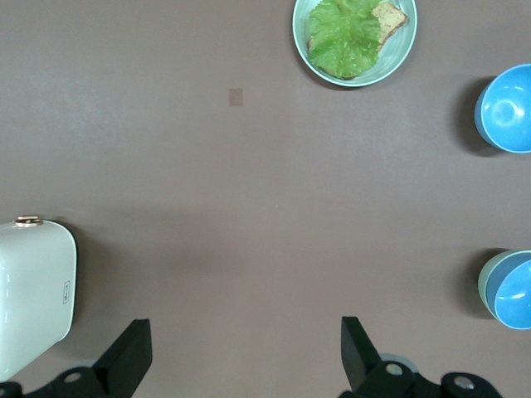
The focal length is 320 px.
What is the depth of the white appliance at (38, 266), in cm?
53.2
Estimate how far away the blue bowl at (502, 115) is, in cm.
48.6
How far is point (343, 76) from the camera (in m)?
0.519
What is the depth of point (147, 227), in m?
0.584
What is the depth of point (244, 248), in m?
0.583
